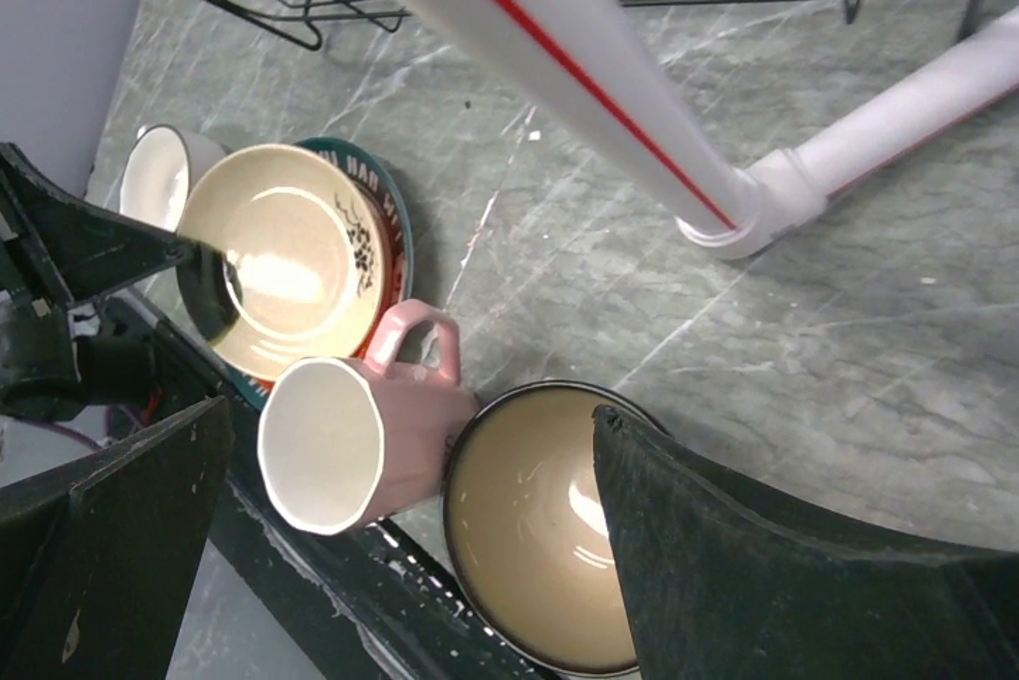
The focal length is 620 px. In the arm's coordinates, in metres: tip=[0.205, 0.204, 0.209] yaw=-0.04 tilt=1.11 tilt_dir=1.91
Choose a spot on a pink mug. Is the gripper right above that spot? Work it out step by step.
Pink mug: at (338, 471)
Going straight down, the gripper lands at: (659, 408)
Offset right in the image ≈ -0.137 m
Offset up in the image ≈ -0.031 m
Image right, in the arm's axes = (cos(yaw), sin(yaw)) = (cos(-0.04), sin(-0.04)) = (0.999, -0.040)
Image up, in the arm's axes = (-sin(yaw), cos(yaw)) = (0.040, 0.999)
Move = offset right × image right + offset up × image up = -0.137 × (0.999, -0.040) + (-0.031) × (0.040, 0.999) = (-0.138, -0.025) m
Goal = tip + move = (0.205, 0.204) + (-0.138, -0.025) = (0.067, 0.179) m
Length of the move = √((-0.138)² + (-0.025)²) = 0.140 m
Lined up (within 0.02 m)? 0.140 ≥ 0.02, so no
